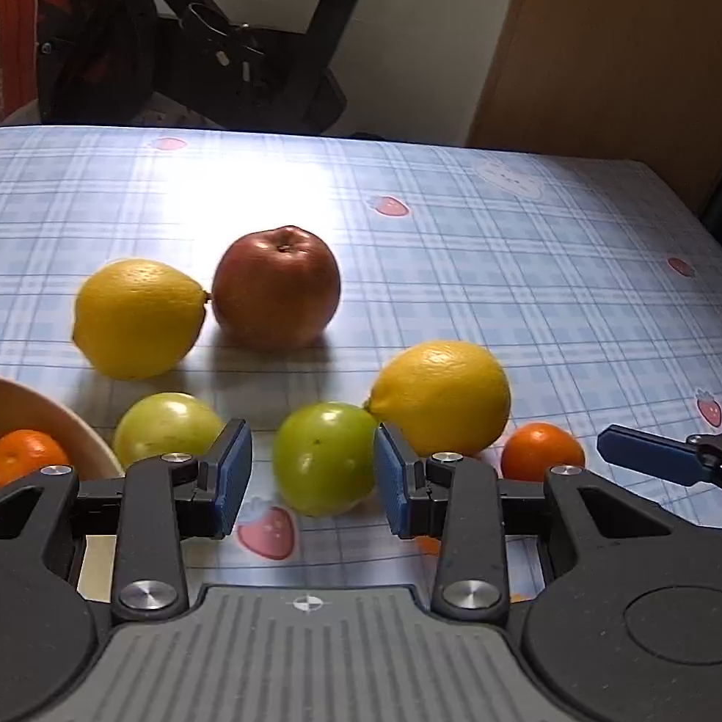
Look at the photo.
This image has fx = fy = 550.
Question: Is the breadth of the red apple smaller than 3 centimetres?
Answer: No.

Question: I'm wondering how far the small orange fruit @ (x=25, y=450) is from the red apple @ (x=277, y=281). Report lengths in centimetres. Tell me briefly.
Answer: Straight line: 13.3 centimetres.

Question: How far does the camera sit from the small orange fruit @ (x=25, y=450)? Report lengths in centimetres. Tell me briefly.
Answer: Around 18.9 centimetres.

